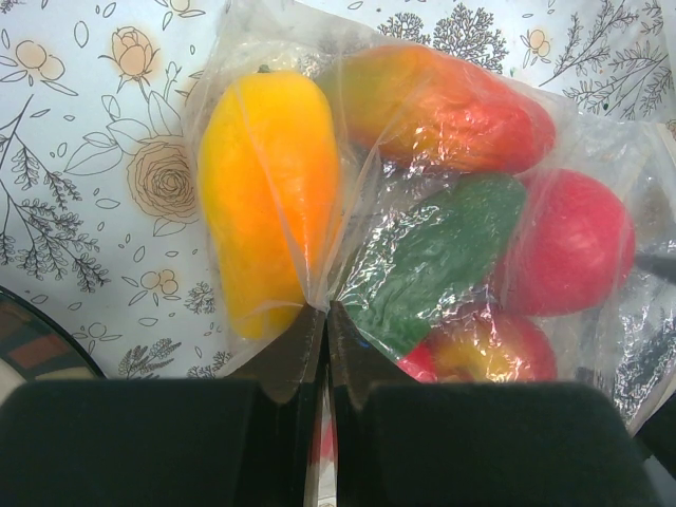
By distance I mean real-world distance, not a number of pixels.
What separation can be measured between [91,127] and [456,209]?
16.6cm

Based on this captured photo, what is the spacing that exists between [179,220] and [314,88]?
0.093 m

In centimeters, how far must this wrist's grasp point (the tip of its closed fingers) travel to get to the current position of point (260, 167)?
5.6

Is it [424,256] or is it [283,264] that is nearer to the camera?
[283,264]

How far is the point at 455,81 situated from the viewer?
0.174m

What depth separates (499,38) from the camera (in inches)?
8.84

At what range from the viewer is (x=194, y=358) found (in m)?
0.227

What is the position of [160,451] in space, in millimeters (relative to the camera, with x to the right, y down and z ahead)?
(-12, 14, 30)

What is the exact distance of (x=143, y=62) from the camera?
179mm

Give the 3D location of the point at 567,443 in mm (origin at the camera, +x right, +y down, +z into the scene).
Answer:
(18, 14, 30)

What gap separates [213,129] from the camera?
0.512ft

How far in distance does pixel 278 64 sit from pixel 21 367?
0.585ft

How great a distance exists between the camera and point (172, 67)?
183 mm

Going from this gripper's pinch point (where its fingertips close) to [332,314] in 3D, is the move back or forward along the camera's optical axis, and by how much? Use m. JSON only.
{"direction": "back", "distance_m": 0.026}

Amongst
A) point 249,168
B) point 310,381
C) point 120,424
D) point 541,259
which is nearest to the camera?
point 120,424

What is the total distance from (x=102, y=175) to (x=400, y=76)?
139 mm

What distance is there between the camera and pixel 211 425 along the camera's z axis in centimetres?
3.1

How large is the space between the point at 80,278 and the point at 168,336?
0.169 ft

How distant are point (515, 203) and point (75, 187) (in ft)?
0.661

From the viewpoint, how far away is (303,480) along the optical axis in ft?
0.215

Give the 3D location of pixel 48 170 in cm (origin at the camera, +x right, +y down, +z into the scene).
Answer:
(-12.4, -3.8, 18.0)

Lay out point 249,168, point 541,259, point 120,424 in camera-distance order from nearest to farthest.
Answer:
point 120,424 → point 249,168 → point 541,259

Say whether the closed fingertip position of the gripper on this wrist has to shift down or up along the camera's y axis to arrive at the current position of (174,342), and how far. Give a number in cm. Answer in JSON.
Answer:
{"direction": "down", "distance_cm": 2.8}

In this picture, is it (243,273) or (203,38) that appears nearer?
(243,273)

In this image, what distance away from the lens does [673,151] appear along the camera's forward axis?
10.81 inches

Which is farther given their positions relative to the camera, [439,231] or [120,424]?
[439,231]

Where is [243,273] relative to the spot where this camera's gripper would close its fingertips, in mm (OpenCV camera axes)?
(-31, -12, 6)
